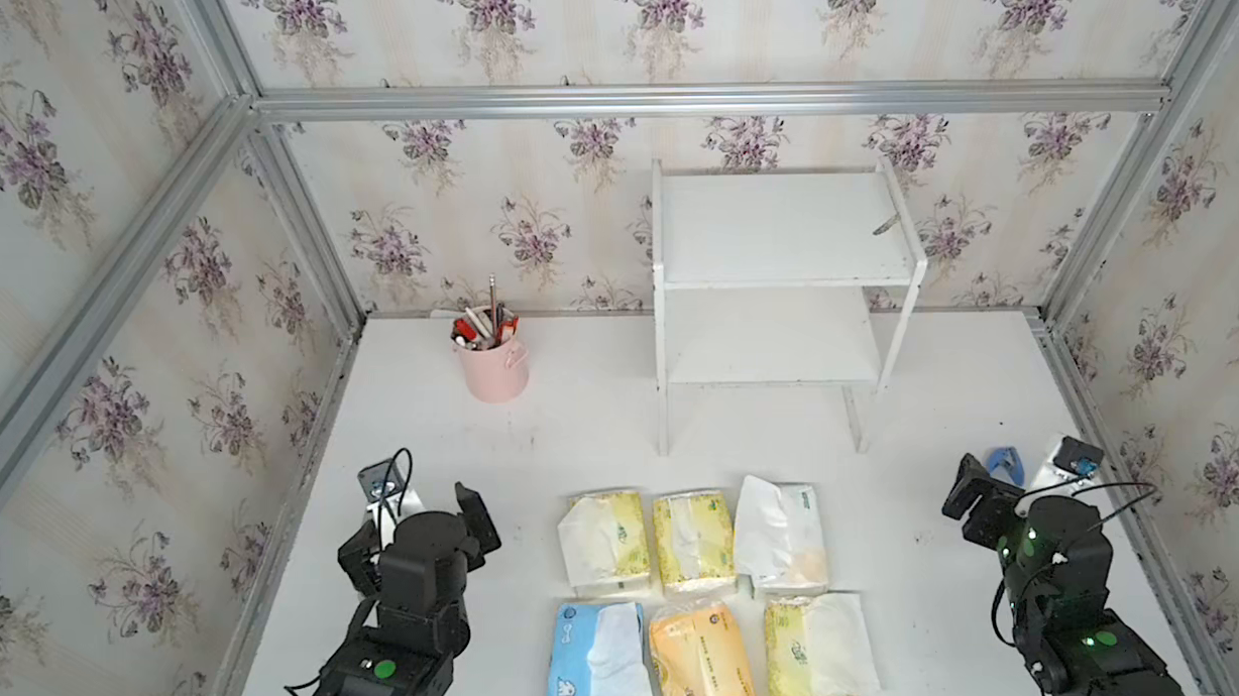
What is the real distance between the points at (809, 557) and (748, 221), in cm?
41.0
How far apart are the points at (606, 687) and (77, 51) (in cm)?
83.5
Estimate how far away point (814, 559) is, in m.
0.899
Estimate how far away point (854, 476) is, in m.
1.040
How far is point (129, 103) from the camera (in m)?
0.768
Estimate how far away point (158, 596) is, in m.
0.811
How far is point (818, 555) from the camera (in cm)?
90.4
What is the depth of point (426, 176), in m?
1.068
